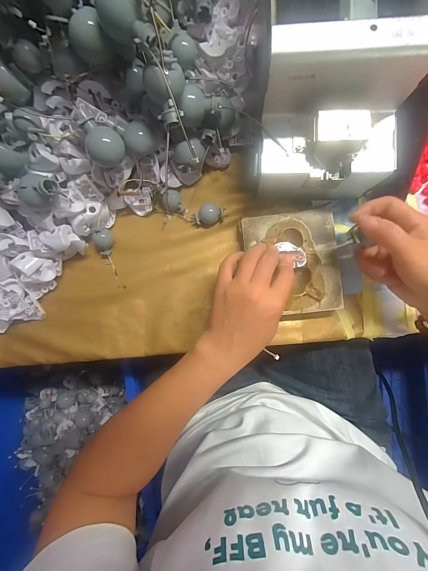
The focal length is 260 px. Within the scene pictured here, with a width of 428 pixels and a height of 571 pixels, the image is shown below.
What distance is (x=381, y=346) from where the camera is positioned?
0.682m

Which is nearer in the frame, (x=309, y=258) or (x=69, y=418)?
(x=309, y=258)

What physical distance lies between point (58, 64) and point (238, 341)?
30.5 centimetres

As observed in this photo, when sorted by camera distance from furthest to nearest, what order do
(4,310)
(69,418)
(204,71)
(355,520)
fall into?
(69,418)
(4,310)
(204,71)
(355,520)

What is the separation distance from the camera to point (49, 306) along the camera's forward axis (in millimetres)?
341

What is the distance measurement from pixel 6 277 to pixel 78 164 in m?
0.163

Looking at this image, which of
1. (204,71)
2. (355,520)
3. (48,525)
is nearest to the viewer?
(355,520)

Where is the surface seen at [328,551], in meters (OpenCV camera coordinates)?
(0.084, 0.195, 0.191)

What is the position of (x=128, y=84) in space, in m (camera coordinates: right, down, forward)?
(-0.085, -0.199, 0.259)

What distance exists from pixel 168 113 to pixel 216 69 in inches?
4.16

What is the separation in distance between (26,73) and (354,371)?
503 millimetres

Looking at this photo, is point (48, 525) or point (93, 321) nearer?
point (48, 525)

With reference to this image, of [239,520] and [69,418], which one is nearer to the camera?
[239,520]

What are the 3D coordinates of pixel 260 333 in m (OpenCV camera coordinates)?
(0.043, 0.044, 0.237)

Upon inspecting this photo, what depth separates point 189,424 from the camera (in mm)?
398

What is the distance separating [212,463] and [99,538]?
145mm

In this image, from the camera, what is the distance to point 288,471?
0.286 meters

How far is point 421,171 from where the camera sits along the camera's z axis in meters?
0.305

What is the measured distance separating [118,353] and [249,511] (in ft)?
0.720

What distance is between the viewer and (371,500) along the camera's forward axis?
8.59 inches

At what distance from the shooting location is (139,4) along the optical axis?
0.200 metres

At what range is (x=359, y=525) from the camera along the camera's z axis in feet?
0.637

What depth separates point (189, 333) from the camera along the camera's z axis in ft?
1.076
